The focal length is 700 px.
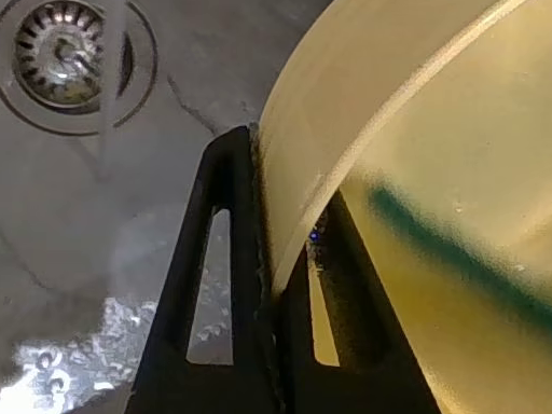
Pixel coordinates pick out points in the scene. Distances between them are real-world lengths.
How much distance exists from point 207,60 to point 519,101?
1.307 ft

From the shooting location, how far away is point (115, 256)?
485 millimetres

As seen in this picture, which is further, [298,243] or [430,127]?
[430,127]

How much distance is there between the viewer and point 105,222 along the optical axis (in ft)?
1.604

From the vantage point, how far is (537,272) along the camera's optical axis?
0.616 feet

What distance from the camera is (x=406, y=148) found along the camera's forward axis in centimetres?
17.0

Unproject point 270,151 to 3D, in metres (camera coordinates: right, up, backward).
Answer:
(-0.001, 0.010, -0.122)

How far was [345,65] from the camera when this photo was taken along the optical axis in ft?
0.363

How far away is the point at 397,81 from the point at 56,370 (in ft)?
1.345

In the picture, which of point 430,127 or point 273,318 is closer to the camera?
point 273,318

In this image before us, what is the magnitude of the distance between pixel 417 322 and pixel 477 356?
0.58 inches

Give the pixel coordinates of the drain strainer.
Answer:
(59, 55)

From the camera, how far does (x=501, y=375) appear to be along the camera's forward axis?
0.167 metres

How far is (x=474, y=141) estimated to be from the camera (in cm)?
17.5

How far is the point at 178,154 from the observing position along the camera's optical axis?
51.8 cm

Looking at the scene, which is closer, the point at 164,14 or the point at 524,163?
the point at 524,163

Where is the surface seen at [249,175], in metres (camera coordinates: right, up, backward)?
(-0.005, 0.005, -0.119)

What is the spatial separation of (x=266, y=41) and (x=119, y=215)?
0.612ft
